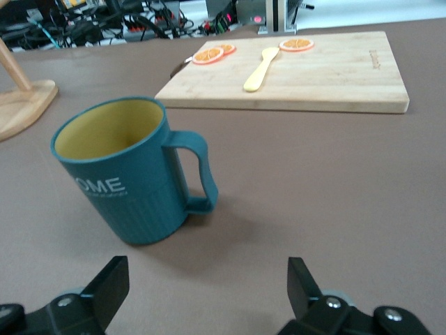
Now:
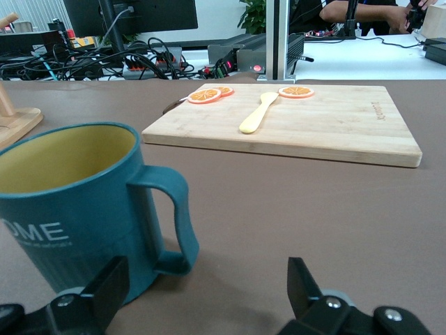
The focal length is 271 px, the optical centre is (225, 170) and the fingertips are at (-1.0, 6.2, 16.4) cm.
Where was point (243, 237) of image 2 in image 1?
[253, 182]
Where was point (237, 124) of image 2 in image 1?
[242, 83]
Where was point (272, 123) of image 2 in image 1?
[274, 79]
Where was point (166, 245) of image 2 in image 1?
[191, 193]
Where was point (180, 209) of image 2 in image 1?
[203, 163]
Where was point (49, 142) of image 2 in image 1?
[91, 117]
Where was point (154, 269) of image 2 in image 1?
[185, 210]
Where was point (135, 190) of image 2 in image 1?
[167, 150]
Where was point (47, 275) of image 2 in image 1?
[109, 217]
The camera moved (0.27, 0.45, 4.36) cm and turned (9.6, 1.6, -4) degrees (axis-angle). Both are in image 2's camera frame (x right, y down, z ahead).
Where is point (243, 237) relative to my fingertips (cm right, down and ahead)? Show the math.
In image 1: (253, 182)
Lens distortion: small
With the camera's turn undone = (253, 182) rotated by (-9.6, -1.6, 4) degrees = (243, 230)
Disparity in y = 230 − 237 = -7 px, too small to triangulate
Estimated depth ≈ 21.5 cm
Right of the camera = (x − centre x) × depth ÷ focal length = (243 − 225) × 21.5 ÷ 271 = 1.4 cm
Down from the camera = (y − centre y) × depth ÷ focal length = (237 − 170) × 21.5 ÷ 271 = 5.3 cm
Offset = (right, down, depth) − fingertips = (1.4, 5.3, 21.5) − (-1.0, 6.2, 16.4) = (2.4, -0.9, 5.1) cm
If I closed now, would that point be between the fingertips? no
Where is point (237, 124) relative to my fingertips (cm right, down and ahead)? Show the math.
In image 1: (242, 83)
Lens distortion: small
With the camera's turn undone = (242, 83) rotated by (-9.6, -1.6, 4) degrees = (238, 132)
Disparity in y = 132 − 124 = 8 px, too small to triangulate
Estimated depth ≈ 36.2 cm
Right of the camera = (x − centre x) × depth ÷ focal length = (237 − 225) × 36.2 ÷ 271 = 1.6 cm
Down from the camera = (y − centre y) × depth ÷ focal length = (124 − 170) × 36.2 ÷ 271 = -6.1 cm
Offset = (right, down, depth) − fingertips = (1.6, -6.1, 36.2) − (-1.0, 6.2, 16.4) = (2.6, -12.3, 19.8) cm
If I closed now, would that point be between the fingertips? no
